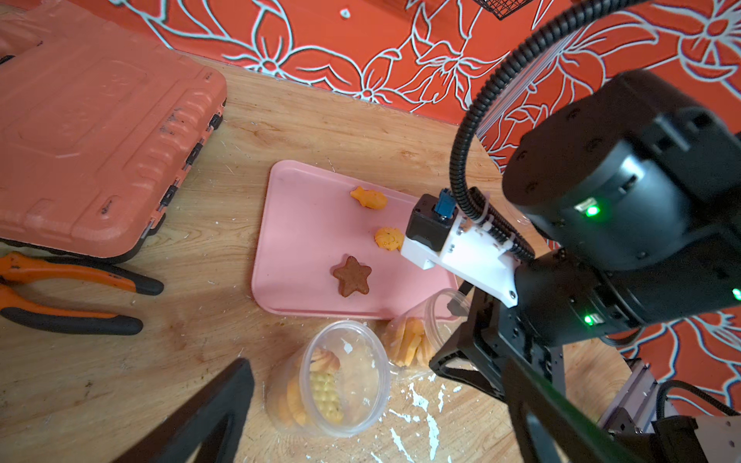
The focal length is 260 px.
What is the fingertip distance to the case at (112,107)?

~352 mm.

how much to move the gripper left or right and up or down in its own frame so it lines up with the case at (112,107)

265 mm left / 69 mm up.

